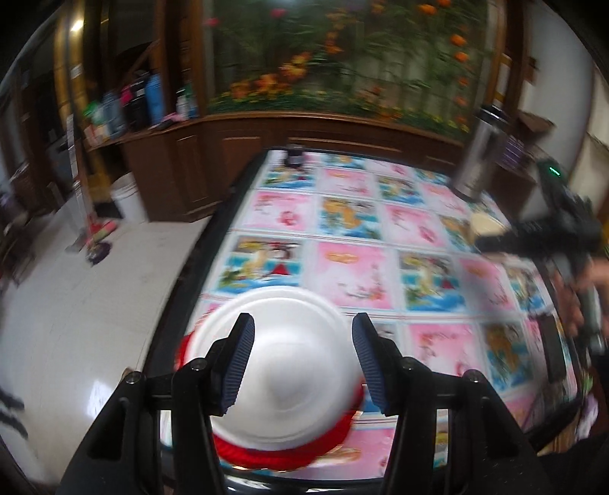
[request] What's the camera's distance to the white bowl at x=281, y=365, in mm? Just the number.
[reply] 211
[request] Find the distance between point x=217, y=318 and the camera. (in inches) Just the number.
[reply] 8.0
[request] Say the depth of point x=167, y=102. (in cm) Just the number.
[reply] 104.8
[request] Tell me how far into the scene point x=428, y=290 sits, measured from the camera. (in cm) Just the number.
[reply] 35.2
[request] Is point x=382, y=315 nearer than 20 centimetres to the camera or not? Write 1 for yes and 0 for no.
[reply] 0
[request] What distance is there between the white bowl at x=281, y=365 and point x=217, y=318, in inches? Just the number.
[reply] 3.0
